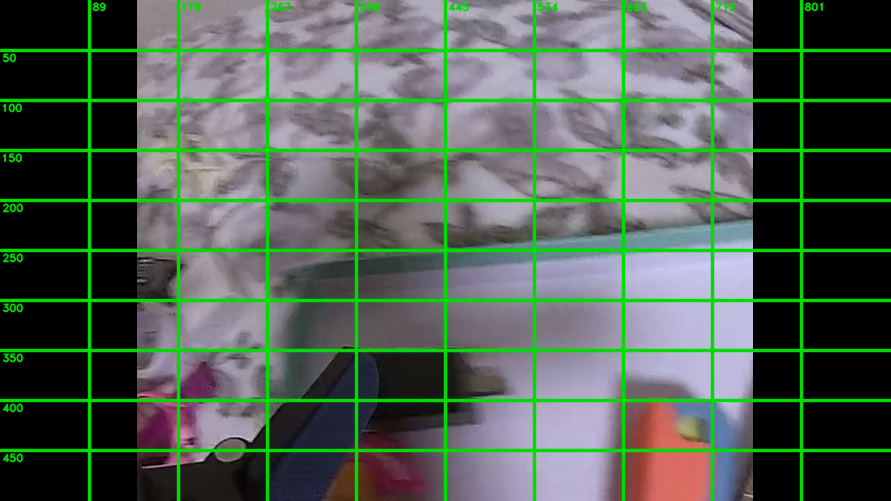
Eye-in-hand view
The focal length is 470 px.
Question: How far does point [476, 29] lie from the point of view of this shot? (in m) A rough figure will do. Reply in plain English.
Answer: Looks like 0.34 m.

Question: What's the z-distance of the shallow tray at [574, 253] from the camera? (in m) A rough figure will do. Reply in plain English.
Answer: It's 0.21 m away.

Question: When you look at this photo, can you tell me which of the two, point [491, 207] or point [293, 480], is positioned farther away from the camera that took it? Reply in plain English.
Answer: Point [491, 207] is more distant.

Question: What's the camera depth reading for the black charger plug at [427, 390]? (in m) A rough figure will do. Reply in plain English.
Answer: Somewhere near 0.18 m.

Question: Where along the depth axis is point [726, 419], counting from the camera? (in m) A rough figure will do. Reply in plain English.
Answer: Point [726, 419] sits about 0.15 m away.

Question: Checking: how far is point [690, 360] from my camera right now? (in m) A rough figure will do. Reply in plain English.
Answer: Somewhere near 0.19 m.

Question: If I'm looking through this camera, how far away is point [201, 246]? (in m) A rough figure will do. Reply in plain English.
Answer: Roughly 0.31 m from the viewpoint.

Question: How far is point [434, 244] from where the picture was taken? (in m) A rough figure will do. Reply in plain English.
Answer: Roughly 0.26 m from the viewpoint.

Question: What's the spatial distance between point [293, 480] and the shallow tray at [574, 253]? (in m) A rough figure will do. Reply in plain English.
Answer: Just about 0.16 m.

